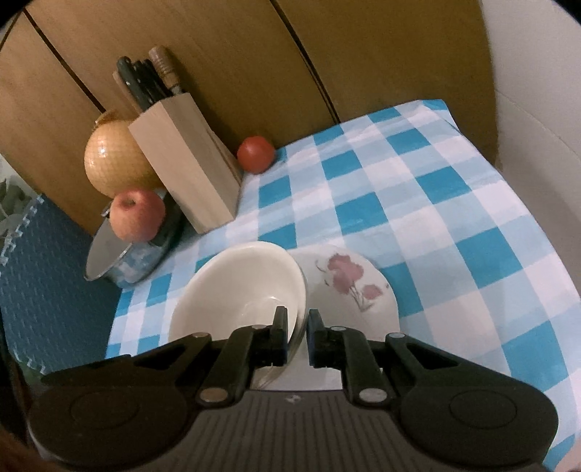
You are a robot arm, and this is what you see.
1. What's the z-distance of pixel (x=184, y=360) from the camera (cm)?
7.0
2. From the camera, how far is pixel (x=282, y=187) (cm)?
40.8
3. depth check: pixel (x=423, y=48) beyond pixel (x=280, y=286)?
yes
4. How far from pixel (x=280, y=286) is pixel (x=423, y=48) (cm)?
47.0
5. Which is closest to the camera between pixel (x=344, y=21) and pixel (x=238, y=340)?
pixel (x=238, y=340)
